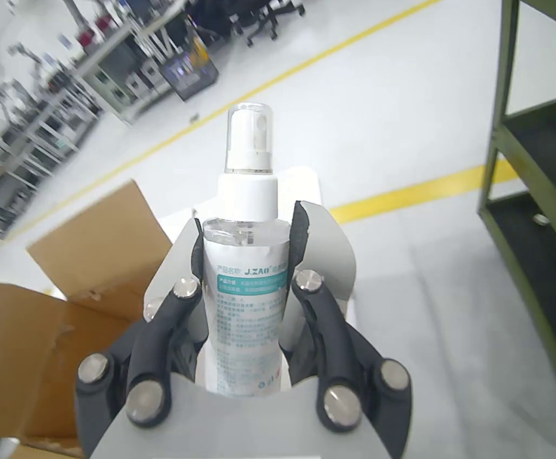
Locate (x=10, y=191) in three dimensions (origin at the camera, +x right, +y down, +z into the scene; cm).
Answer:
(-455.2, -63.5, 380.0)

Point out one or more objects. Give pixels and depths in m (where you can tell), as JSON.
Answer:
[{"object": "box", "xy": [48, 302], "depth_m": 0.429}, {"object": "white spray bottle", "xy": [246, 280], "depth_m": 0.103}, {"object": "green metal rack", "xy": [554, 165]}]

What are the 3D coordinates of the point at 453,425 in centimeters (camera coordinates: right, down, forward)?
(46.6, 52.0, 69.6)

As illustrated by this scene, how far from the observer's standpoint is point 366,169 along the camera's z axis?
124.2cm

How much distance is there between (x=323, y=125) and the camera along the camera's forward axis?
5.028 ft

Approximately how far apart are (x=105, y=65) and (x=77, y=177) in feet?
4.920

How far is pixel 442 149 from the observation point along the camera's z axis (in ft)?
3.674

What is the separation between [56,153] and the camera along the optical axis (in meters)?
3.886

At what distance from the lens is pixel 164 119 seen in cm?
275.3

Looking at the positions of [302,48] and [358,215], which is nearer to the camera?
[358,215]

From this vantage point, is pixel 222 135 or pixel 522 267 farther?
pixel 222 135

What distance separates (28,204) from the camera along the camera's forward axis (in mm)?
3862

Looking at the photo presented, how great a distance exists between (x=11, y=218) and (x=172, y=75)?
12.665 feet

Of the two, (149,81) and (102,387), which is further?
(149,81)

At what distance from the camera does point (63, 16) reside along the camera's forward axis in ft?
13.409

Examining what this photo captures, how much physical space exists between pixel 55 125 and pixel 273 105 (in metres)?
4.295

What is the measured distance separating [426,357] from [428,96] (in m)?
1.172

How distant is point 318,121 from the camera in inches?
61.78
